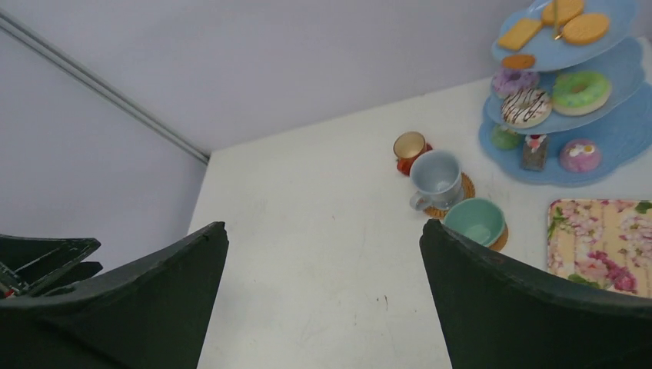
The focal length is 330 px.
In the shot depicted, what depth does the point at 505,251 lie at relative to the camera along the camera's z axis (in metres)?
0.55

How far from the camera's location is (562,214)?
52.8 centimetres

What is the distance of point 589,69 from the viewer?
1.534ft

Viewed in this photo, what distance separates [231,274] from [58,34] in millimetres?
668

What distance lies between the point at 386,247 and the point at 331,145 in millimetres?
312

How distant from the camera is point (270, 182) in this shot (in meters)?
0.89

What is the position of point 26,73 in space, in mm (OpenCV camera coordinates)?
(-664, -253, 728)

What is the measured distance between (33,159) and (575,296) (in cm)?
95.6

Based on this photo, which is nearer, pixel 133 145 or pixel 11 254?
pixel 11 254

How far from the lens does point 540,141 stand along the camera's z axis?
1.779ft

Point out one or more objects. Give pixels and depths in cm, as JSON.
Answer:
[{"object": "light-blue three-tier stand", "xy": [615, 157], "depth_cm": 51.3}]

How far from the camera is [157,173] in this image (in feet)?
3.17

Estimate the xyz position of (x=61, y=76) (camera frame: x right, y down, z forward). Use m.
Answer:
(-0.632, -0.264, 0.782)

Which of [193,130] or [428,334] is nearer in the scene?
[428,334]

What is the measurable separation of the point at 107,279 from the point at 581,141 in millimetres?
654

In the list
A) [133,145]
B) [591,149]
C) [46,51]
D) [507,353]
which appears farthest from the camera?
[133,145]

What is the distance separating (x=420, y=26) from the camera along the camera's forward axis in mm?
628

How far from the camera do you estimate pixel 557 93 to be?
48.3 centimetres
